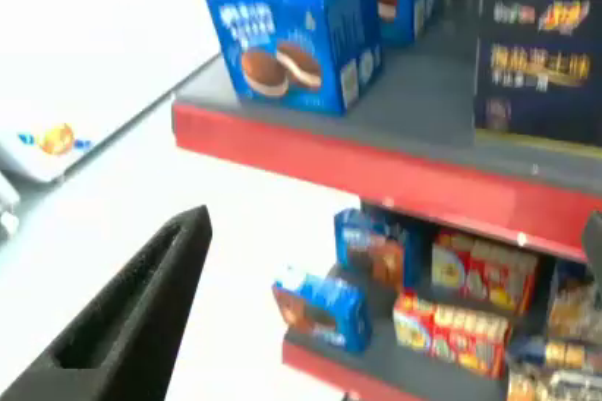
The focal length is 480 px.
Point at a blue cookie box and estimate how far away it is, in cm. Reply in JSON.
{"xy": [315, 13], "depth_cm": 31.8}
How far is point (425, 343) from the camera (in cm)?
63.8
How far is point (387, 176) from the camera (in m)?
0.33
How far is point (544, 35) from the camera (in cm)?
27.2
